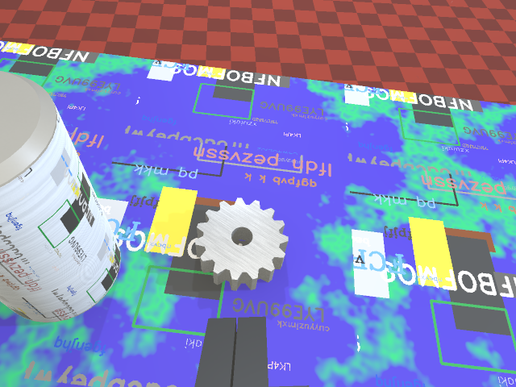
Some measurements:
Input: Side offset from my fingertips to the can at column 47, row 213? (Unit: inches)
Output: left: 2.9
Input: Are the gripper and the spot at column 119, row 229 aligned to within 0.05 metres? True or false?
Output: false
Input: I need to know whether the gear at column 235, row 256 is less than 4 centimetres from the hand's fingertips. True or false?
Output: false
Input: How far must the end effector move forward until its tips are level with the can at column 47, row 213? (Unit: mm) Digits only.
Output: 16
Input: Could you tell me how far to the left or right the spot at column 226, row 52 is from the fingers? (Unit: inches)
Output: left: 0.9
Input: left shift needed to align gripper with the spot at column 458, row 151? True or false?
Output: false
